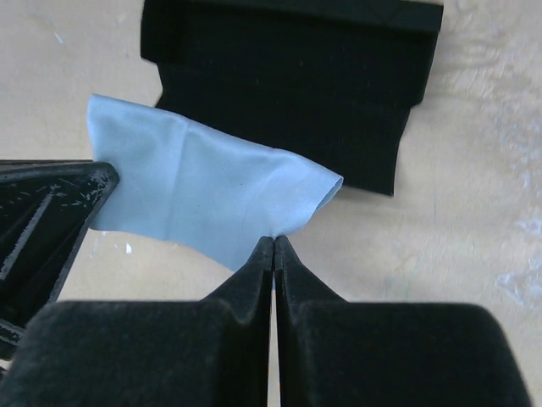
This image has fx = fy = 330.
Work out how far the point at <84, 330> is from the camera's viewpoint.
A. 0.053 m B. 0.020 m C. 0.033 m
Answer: C
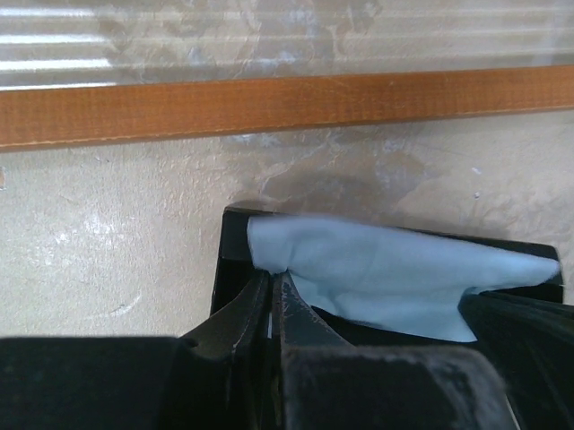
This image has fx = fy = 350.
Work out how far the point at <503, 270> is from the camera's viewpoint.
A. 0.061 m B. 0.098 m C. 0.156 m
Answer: C
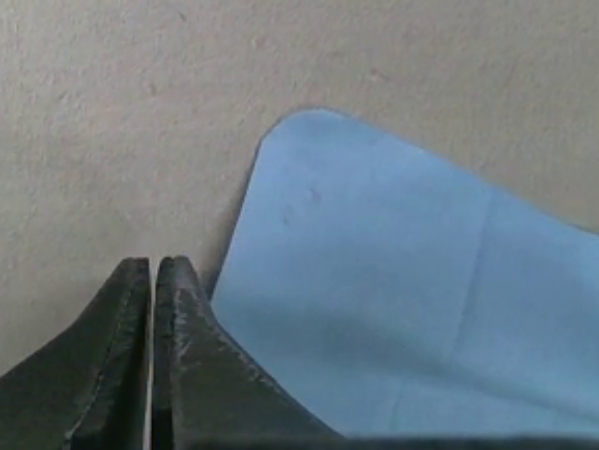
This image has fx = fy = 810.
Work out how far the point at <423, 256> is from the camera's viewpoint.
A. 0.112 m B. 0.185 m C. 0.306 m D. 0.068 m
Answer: B
